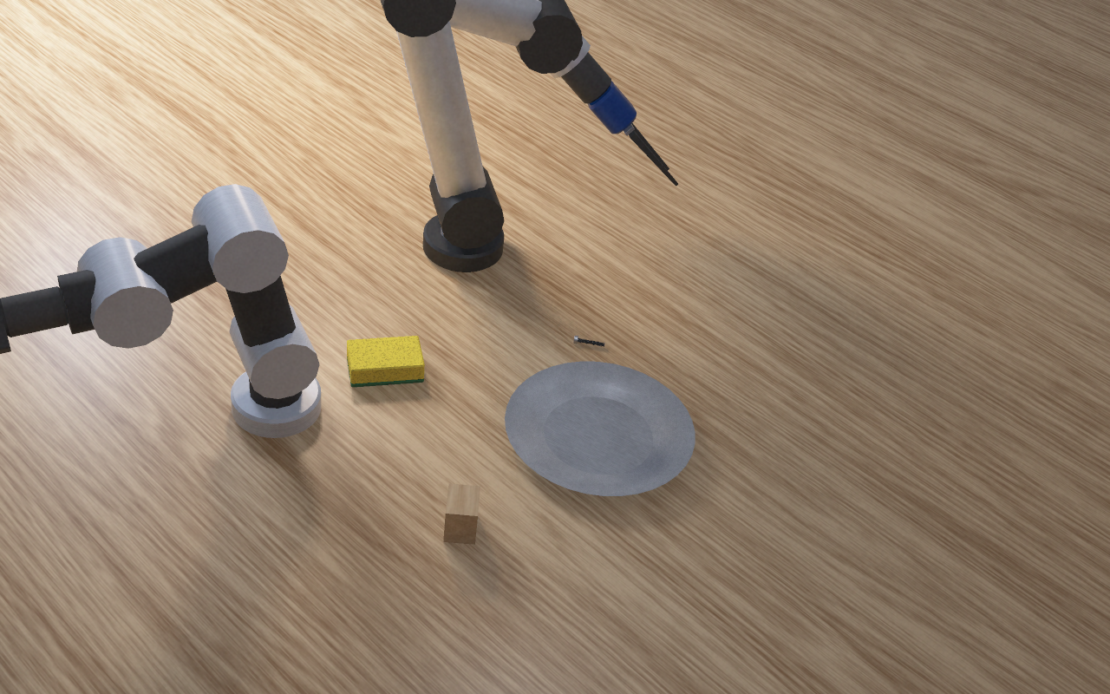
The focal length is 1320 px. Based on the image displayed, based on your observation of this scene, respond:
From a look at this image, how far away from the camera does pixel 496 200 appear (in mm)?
2073

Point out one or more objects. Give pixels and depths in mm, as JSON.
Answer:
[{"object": "block", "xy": [461, 513], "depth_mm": 1666}, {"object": "sponge", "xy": [385, 361], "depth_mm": 1897}]

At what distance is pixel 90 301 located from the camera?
1.56 meters

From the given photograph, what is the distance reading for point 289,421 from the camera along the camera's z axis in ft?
5.87

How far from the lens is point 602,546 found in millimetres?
1721

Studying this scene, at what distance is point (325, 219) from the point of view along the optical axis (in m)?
2.20

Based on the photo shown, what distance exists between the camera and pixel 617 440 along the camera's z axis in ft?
6.13

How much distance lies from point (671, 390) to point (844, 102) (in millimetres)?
994

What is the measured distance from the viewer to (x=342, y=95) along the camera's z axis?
2.50 m

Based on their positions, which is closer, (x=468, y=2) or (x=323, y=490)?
(x=323, y=490)

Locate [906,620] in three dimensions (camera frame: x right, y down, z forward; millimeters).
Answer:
(446, 347, 1681)

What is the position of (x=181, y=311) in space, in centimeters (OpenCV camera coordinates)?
(-55.9, -5.3, 198.3)

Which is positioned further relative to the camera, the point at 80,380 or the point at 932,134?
the point at 932,134

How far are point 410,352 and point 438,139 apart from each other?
12.90 inches

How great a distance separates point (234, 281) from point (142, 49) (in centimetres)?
112.9

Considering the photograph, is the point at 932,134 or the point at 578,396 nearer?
the point at 578,396

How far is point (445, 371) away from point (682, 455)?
372mm

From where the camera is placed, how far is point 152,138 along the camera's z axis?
232.1 centimetres
